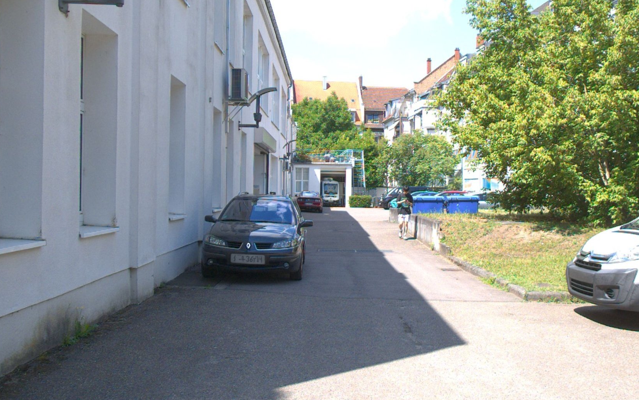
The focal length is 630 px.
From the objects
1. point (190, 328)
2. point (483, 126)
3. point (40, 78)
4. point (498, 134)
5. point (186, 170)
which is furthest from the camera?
point (483, 126)

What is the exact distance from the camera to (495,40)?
19103 mm

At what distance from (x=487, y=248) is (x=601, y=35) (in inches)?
222

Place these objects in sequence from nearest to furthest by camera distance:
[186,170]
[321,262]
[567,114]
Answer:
[186,170] < [321,262] < [567,114]

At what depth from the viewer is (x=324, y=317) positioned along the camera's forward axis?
789 centimetres

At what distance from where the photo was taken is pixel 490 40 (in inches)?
754

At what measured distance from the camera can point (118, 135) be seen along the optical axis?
25.1 feet

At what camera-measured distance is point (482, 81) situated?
65.2ft

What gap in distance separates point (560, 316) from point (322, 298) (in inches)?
131

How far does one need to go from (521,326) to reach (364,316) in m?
1.93

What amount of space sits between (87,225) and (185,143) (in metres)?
4.00

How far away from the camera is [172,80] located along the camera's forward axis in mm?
10454

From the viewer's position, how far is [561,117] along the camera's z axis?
53.0 ft

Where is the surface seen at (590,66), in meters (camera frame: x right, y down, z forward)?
(6.88, -3.22, 15.60)

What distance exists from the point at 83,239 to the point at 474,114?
14.5 metres

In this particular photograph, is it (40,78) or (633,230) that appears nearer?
(40,78)

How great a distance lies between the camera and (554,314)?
8.50 metres

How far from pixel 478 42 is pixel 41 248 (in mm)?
16000

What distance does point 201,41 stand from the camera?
12.6m

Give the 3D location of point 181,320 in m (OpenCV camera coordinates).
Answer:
(-1.65, 1.37, 7.58)

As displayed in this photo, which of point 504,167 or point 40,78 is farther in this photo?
point 504,167

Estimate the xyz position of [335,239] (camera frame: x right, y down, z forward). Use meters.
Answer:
(0.55, 1.26, 21.20)

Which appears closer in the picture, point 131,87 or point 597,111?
point 131,87
